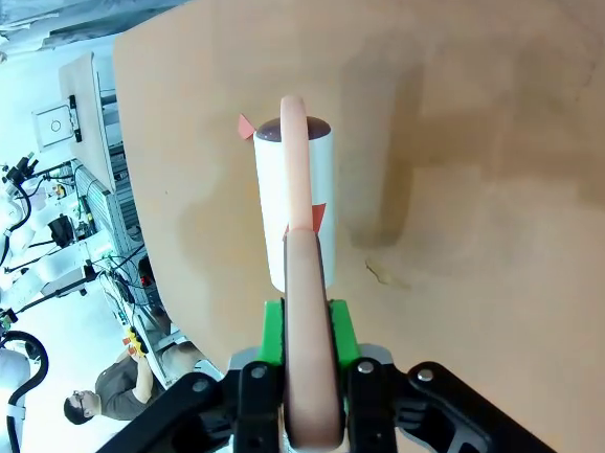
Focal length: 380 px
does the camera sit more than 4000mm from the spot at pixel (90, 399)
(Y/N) N.
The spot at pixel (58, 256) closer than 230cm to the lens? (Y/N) Y.
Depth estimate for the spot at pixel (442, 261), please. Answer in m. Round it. 0.22
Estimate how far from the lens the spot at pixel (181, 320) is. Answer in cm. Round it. 72
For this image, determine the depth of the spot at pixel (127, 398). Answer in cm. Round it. 213
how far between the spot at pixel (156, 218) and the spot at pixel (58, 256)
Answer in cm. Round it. 120
